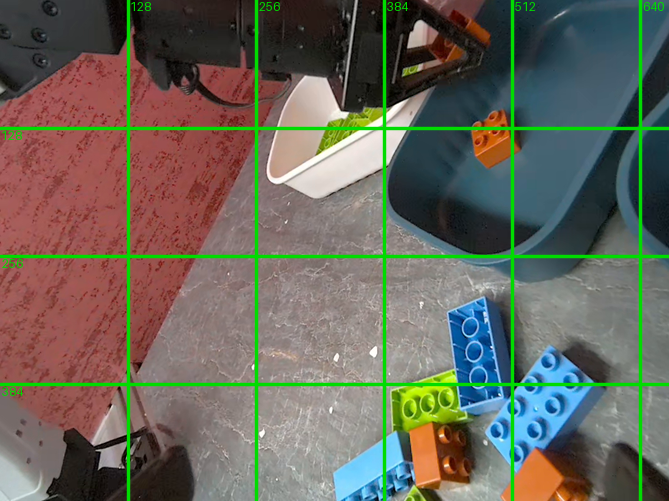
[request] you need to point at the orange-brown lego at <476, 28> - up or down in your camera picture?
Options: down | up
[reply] up
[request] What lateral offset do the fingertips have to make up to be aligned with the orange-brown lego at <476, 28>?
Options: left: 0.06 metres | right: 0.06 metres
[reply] right: 0.06 metres
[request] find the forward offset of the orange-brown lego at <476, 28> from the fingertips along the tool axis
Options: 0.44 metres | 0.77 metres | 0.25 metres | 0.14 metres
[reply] 0.25 metres
